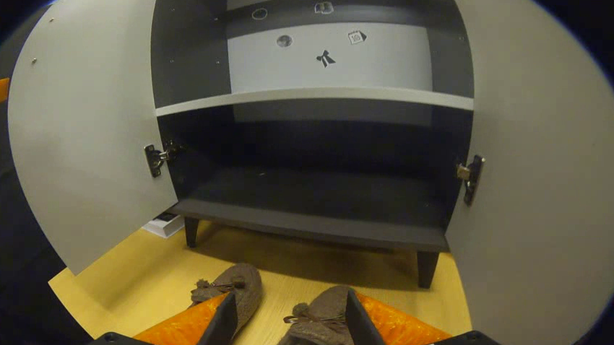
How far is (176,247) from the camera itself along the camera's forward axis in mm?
427

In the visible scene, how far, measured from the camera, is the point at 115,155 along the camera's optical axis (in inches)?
10.20

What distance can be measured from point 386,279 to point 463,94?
0.369m

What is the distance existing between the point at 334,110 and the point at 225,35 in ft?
1.264

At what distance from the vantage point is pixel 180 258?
39.3 centimetres

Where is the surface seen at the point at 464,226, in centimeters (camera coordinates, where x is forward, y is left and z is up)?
(22.2, -19.1, -6.5)

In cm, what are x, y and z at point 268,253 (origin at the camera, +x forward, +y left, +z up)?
(42.3, 7.5, -18.0)

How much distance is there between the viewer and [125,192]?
11.00 inches

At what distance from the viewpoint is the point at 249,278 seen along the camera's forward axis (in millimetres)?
297

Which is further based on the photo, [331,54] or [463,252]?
[331,54]

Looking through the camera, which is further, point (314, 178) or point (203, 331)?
point (314, 178)

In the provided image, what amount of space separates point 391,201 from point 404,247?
0.409 ft

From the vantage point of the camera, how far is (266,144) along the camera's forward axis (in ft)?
1.957

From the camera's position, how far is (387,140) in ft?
1.692

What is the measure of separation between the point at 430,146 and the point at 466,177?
0.280m

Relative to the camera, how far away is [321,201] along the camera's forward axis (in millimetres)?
389

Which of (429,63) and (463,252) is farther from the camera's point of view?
(429,63)
